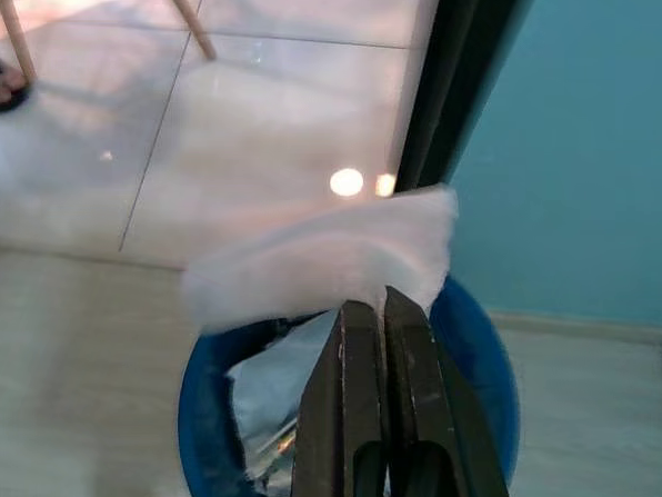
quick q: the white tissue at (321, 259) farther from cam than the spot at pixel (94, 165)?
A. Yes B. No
B. No
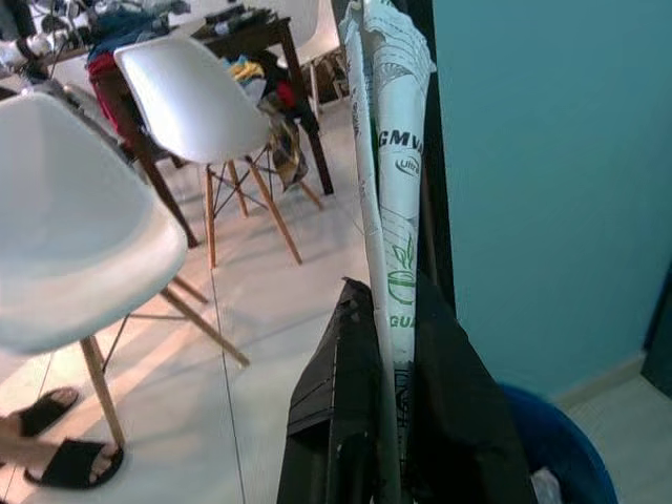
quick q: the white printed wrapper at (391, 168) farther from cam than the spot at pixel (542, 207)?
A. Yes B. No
B. No
